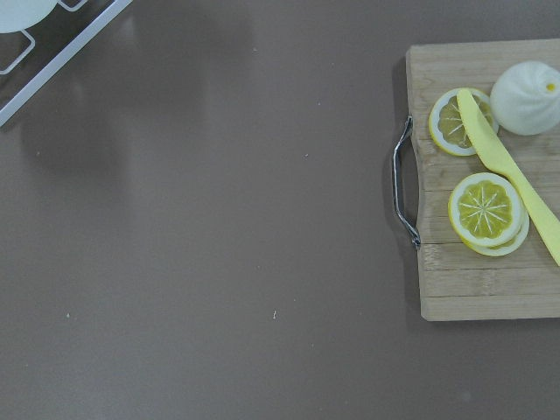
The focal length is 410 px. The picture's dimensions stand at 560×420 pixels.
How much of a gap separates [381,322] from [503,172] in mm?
160

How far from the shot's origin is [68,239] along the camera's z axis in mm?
368

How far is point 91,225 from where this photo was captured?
1.208ft

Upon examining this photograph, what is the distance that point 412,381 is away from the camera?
0.349 m

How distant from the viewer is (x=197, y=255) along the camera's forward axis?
363 mm

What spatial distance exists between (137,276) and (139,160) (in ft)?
0.342

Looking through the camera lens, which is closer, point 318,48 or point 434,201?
point 434,201

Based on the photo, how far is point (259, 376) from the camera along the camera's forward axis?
354 mm

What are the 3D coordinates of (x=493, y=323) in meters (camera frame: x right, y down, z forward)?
(0.183, 0.095, 0.349)

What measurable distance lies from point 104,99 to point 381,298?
30.9 centimetres

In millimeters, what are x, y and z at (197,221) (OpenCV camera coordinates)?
(-75, 8, 365)

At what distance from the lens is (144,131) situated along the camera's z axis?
0.372 metres

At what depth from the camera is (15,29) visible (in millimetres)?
298

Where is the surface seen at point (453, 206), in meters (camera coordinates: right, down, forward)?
(0.138, -0.005, 0.325)

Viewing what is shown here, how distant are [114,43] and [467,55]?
0.319 meters

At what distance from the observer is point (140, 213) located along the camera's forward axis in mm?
367

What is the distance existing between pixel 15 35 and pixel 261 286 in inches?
12.79

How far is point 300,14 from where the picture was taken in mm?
373

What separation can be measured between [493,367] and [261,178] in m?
0.259
